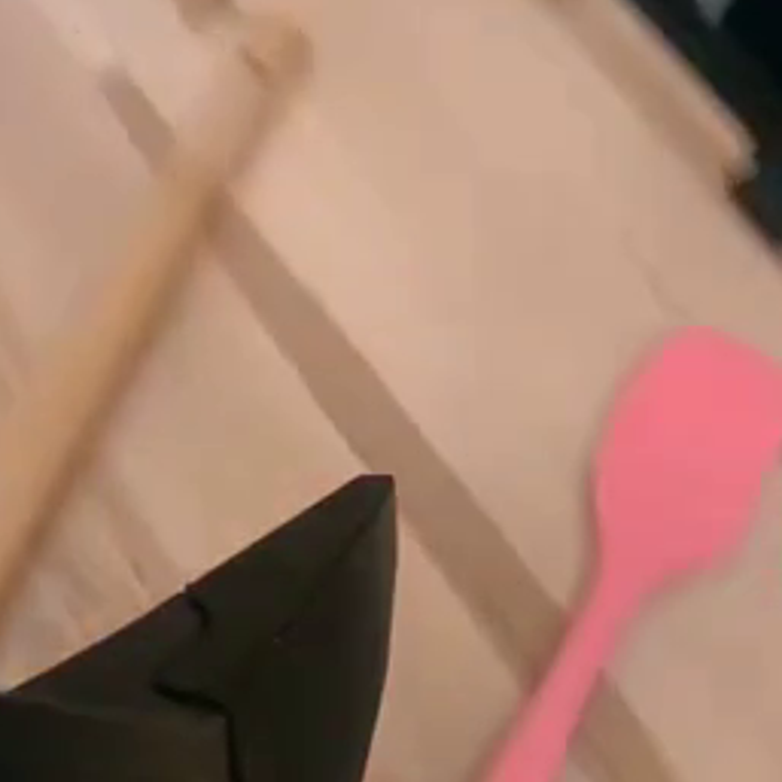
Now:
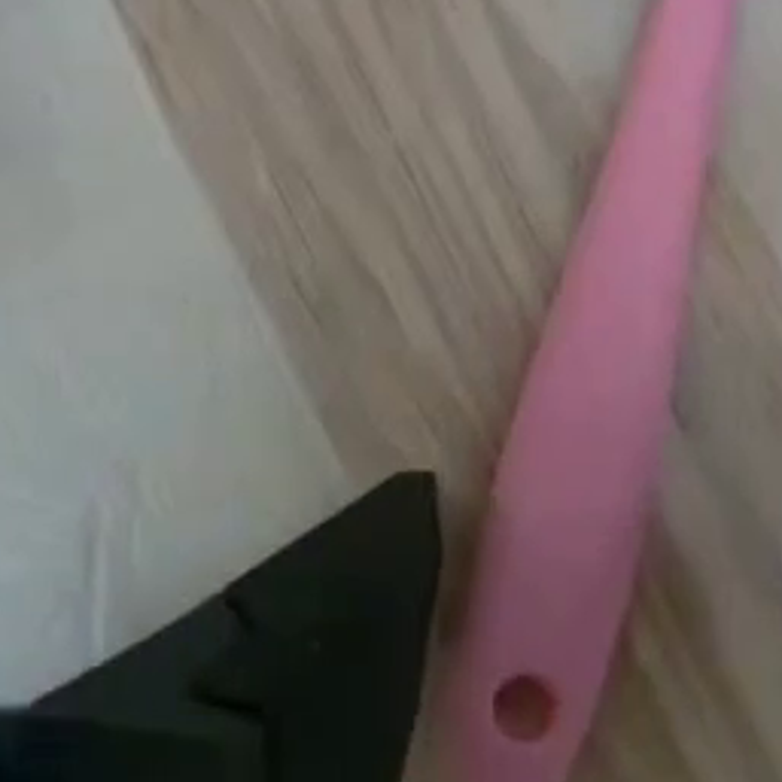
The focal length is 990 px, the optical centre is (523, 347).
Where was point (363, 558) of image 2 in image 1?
on the gripper
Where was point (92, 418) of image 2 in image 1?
out of view
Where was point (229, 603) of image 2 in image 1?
on the gripper
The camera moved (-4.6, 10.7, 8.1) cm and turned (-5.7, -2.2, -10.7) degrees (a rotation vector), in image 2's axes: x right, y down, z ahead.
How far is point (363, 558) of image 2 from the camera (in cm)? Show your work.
Same point in image 1: it moves with the camera, so can't triangulate
Estimated depth: about 8.2 cm
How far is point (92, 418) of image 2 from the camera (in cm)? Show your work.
Same point in image 1: out of view, so can't triangulate
Estimated depth: about 9.1 cm
